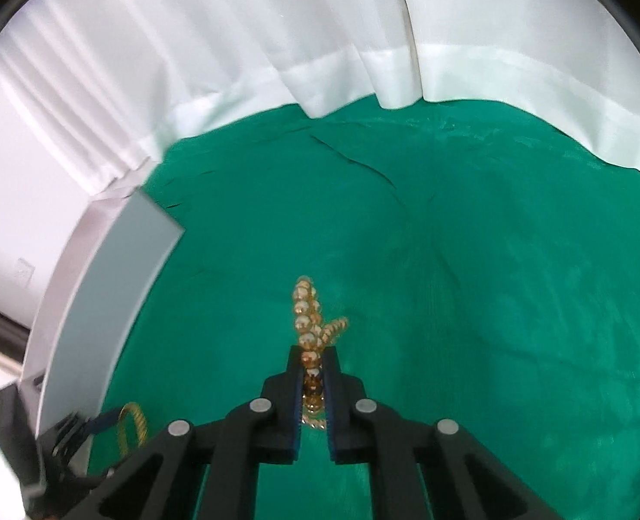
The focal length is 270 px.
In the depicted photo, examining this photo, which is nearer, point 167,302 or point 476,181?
point 476,181

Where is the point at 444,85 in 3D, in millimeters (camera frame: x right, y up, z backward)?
(167, 237, -270)

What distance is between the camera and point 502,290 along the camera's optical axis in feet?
0.518

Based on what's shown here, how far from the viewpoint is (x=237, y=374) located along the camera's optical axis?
189 mm

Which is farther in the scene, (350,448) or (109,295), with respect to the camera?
(109,295)

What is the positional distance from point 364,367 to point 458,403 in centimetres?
6.9

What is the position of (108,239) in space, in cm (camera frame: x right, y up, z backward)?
(-25.2, 3.1, -24.3)

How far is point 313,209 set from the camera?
25.9 cm

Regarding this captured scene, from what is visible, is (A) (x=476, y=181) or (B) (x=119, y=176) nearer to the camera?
(A) (x=476, y=181)

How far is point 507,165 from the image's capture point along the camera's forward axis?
0.206 meters

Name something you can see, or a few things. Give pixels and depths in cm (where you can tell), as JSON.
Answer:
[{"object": "white box", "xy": [113, 295], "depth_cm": 25.8}, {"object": "bangle", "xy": [136, 416]}, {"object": "beads", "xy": [305, 312], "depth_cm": 12.5}]

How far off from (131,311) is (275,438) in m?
0.327

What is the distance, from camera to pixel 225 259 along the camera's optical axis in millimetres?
263

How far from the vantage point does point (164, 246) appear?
1.036 ft

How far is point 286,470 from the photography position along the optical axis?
0.140 metres

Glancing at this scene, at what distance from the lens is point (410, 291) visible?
0.184 meters

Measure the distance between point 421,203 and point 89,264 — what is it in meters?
0.363

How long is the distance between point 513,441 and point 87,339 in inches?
17.14
